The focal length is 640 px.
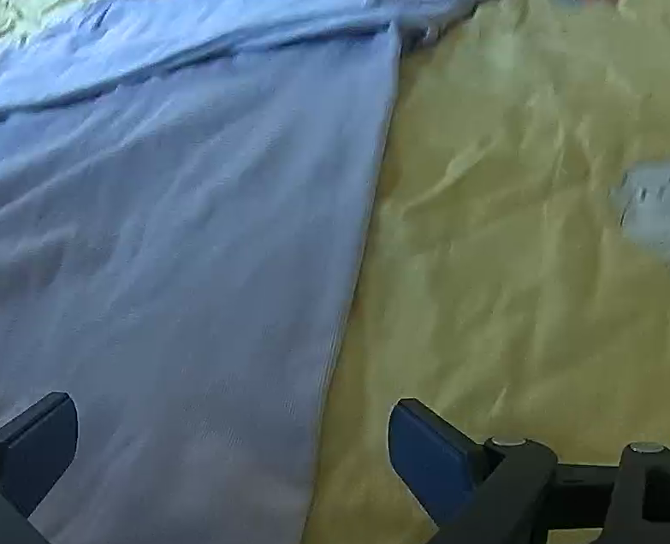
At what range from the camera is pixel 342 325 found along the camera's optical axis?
0.207 meters

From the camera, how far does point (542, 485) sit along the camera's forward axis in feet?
0.273

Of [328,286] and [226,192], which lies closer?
[328,286]

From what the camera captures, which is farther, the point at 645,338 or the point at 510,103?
the point at 510,103

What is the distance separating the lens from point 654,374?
6.78 inches

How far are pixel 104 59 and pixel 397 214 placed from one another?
291 millimetres

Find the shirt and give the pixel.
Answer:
(162, 213)

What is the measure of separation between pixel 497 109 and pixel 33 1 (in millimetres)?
592

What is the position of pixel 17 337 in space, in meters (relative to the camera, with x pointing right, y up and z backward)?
(-0.127, -0.027, -0.234)

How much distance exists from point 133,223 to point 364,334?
4.93 inches

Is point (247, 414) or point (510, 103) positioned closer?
point (247, 414)

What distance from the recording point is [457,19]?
0.358 metres

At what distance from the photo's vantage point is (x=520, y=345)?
0.627ft

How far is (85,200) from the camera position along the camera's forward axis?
288mm

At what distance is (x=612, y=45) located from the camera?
1.004 ft

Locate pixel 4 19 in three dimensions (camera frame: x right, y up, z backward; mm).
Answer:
(-378, 299, -632)

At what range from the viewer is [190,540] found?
0.161 m

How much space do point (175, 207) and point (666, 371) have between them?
0.206 m
